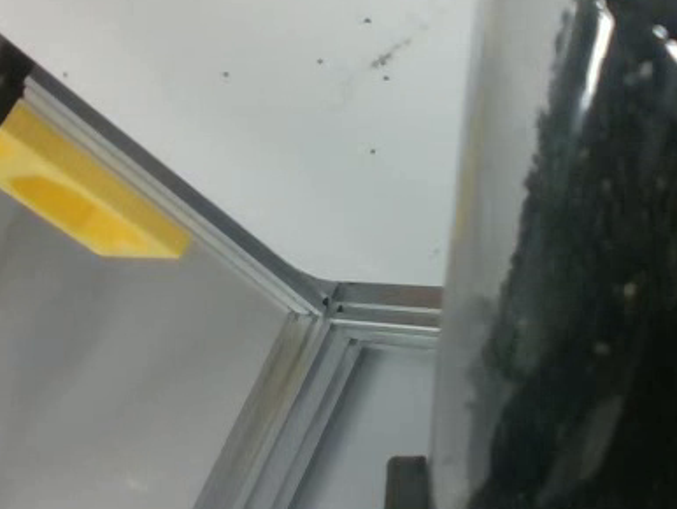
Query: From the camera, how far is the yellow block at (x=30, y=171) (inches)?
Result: Maybe 37.0 in.
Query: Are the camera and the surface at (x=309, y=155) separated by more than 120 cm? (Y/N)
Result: N.
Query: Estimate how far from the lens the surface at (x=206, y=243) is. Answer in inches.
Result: Approximately 38.4 in.
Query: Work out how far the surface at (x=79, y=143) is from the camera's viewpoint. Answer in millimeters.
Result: Depth: 898 mm.
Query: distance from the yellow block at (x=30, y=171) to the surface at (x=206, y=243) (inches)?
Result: About 6.3 in, straight-line.
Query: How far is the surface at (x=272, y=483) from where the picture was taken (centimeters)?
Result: The surface at (x=272, y=483) sits about 97.3 cm away.
